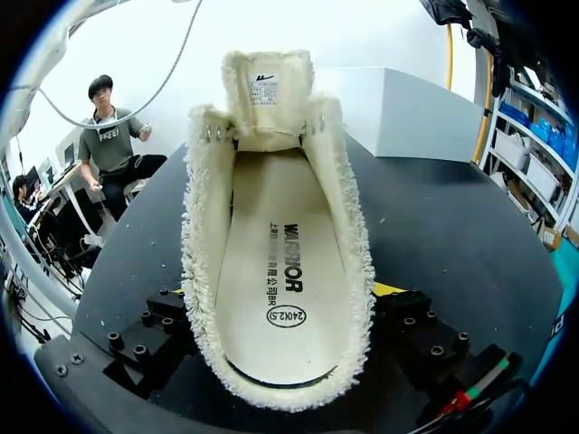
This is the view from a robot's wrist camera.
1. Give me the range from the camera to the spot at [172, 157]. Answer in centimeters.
about 31.8 centimeters
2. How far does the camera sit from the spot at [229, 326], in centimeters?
about 7.0 centimeters
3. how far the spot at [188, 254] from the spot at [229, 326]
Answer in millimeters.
about 36 millimeters
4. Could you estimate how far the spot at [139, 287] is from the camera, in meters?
about 0.110 meters
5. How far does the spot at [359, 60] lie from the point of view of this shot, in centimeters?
about 101.1 centimeters
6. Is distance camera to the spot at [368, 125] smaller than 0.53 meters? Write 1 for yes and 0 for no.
1
